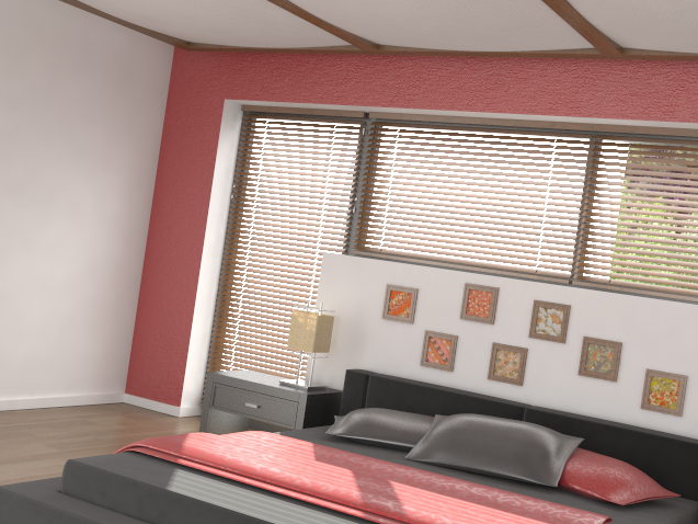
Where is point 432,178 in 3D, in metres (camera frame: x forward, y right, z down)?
(5.78, 0.50, -0.50)

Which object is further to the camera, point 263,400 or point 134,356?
point 134,356

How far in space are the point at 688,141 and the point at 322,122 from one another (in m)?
2.32

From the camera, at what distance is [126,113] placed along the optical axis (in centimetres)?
638

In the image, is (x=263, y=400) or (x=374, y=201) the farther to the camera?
(x=374, y=201)

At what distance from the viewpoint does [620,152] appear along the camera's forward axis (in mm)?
5168

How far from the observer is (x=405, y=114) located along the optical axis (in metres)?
5.87

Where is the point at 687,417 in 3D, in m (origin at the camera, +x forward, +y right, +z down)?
(4.63, 1.64, 0.75)

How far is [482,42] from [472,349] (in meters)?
1.62

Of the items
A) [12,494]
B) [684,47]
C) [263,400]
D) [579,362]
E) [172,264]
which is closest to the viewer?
[12,494]

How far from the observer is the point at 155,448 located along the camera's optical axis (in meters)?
3.79

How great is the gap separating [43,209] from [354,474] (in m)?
3.08

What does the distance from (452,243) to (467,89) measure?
89 centimetres

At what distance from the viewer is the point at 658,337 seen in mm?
4727

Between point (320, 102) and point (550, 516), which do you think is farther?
point (320, 102)

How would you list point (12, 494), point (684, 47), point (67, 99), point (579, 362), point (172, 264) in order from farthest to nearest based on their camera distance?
point (172, 264), point (67, 99), point (579, 362), point (684, 47), point (12, 494)

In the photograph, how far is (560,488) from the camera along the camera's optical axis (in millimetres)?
4227

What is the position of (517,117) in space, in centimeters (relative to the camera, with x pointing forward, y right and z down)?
(544, 95, -81)

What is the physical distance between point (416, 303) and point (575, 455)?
144cm

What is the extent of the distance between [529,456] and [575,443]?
11.8 inches

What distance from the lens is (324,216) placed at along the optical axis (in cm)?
613

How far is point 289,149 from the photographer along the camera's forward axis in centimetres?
634

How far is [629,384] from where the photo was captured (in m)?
4.78
